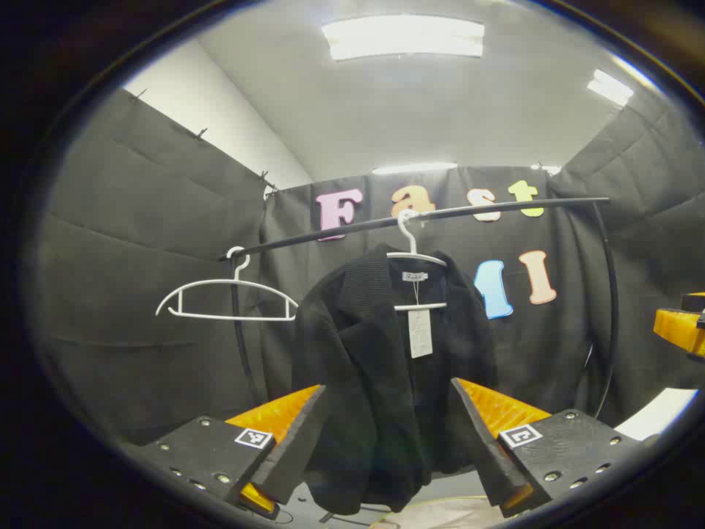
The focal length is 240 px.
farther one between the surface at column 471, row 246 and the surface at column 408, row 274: The surface at column 471, row 246.
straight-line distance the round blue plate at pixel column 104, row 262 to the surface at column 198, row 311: Round blue plate not visible.
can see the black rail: YES.
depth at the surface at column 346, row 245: 125.0 cm.
